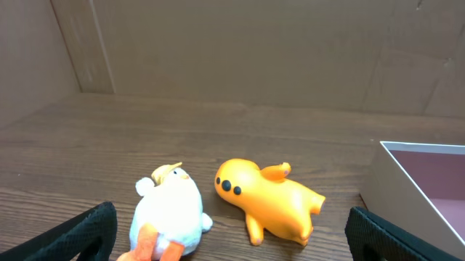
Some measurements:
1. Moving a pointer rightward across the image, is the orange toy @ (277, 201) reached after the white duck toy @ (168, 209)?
Yes.
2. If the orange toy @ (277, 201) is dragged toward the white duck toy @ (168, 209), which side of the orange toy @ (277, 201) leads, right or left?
Left.
